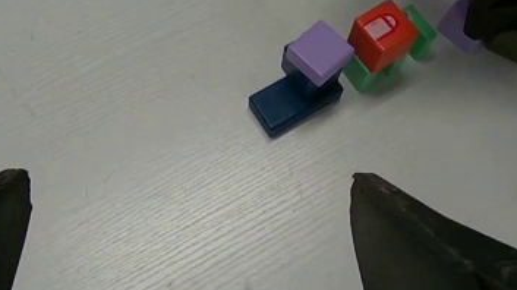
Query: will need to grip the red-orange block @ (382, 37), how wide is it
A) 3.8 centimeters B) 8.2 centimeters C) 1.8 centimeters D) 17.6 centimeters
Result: A
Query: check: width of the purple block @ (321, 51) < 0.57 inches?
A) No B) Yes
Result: A
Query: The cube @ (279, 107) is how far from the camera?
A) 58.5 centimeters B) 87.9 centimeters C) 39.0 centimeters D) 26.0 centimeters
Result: C
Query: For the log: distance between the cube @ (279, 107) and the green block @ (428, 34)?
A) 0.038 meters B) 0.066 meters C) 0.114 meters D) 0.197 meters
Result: C
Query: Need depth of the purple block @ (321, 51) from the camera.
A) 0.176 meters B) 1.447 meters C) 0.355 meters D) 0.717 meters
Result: C
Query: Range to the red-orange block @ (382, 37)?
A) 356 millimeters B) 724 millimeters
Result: A
